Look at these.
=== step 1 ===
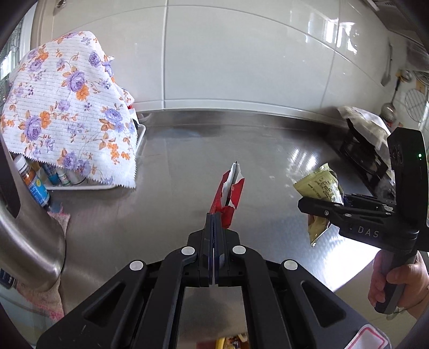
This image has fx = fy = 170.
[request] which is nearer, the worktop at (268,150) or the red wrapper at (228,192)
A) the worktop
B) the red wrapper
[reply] B)
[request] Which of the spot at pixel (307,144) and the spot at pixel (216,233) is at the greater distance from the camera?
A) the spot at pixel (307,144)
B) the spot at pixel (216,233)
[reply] A)
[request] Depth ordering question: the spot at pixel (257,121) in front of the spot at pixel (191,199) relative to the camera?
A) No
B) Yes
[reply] A)
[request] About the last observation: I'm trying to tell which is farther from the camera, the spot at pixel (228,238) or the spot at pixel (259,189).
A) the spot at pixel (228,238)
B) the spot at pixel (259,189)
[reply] B)
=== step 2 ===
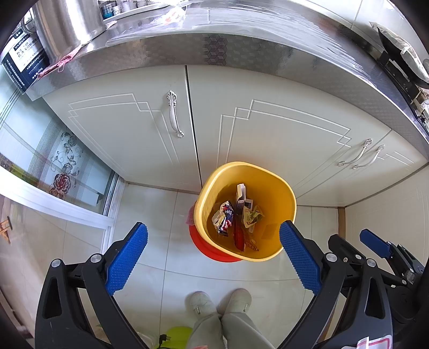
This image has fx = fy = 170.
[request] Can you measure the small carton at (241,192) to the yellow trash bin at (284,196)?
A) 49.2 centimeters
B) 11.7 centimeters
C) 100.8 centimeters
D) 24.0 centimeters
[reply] B)
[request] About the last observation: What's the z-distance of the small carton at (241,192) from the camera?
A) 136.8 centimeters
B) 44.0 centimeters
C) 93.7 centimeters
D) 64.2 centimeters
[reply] B)
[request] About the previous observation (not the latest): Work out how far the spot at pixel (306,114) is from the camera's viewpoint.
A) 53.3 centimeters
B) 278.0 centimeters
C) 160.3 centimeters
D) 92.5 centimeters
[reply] A)
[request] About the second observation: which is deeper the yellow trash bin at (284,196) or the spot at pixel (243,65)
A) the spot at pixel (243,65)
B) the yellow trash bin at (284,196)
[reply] B)
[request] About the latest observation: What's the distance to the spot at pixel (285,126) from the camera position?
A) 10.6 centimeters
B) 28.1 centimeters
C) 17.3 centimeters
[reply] B)
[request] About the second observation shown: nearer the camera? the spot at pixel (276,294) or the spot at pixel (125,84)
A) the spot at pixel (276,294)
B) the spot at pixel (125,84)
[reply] B)
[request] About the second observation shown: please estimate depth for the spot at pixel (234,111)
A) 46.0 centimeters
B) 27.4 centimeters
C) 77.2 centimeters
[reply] B)
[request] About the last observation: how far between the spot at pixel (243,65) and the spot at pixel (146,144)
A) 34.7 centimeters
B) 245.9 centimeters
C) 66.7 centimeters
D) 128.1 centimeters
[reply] A)
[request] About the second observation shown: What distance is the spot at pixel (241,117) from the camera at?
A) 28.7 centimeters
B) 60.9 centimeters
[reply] A)
